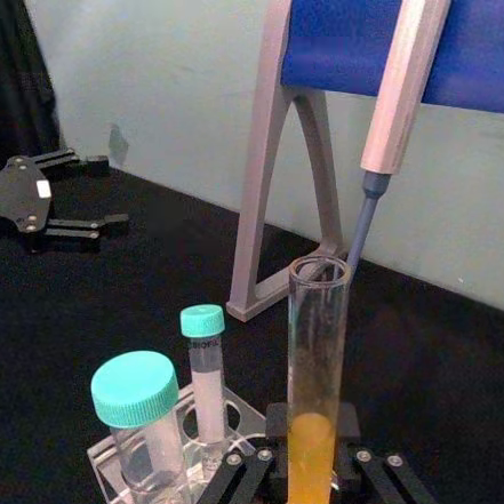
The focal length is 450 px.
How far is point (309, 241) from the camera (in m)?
0.566
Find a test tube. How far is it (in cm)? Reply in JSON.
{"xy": [313, 286], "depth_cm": 11.8}
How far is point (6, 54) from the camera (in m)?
0.802
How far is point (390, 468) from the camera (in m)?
0.132
